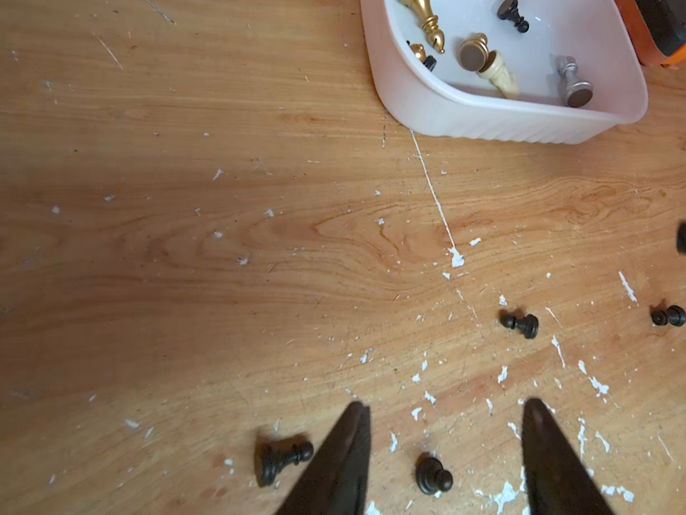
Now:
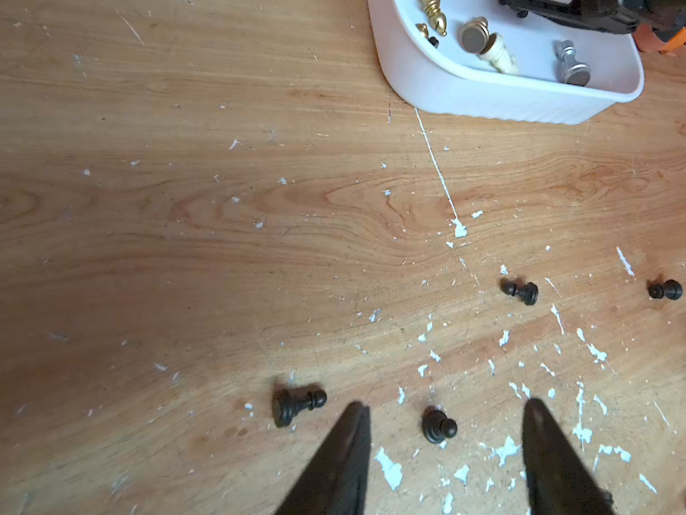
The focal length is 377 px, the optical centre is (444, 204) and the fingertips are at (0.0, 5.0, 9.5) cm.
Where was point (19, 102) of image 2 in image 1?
out of view
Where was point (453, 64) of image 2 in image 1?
[448, 88]
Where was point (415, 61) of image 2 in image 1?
[410, 83]
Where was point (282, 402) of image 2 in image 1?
[265, 459]
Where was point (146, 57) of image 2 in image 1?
[124, 82]
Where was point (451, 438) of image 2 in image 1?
[445, 490]
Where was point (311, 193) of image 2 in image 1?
[300, 225]
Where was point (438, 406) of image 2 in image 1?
[432, 452]
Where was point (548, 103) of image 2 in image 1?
[548, 125]
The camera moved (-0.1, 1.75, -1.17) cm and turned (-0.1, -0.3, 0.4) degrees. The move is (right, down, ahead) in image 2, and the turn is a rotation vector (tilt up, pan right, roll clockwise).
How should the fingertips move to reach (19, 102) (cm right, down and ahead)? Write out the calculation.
Same point in image 1: out of view, so can't triangulate
Estimated depth ≈ 17.6 cm
Right of the camera ≈ -20.0 cm
Down from the camera ≈ -4.5 cm
From the fingertips = (right, down, depth) - fingertips = (-20.0, -4.5, 17.6) - (0.0, 5.0, 9.5) = (-20.0, -9.5, 8.1) cm
Would closing now pinch that exact spot? no
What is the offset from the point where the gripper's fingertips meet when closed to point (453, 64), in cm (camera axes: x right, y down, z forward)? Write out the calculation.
Same point in image 1: (448, 88)
Lens distortion: small, but non-square pixels can throw off triangulation
Estimated depth ≈ 22.9 cm
Right of the camera ≈ 0.6 cm
Down from the camera ≈ -8.0 cm
From the fingertips = (right, down, depth) - fingertips = (0.6, -8.0, 22.9) - (0.0, 5.0, 9.5) = (0.6, -13.0, 13.4) cm
Would closing now pinch that exact spot? no
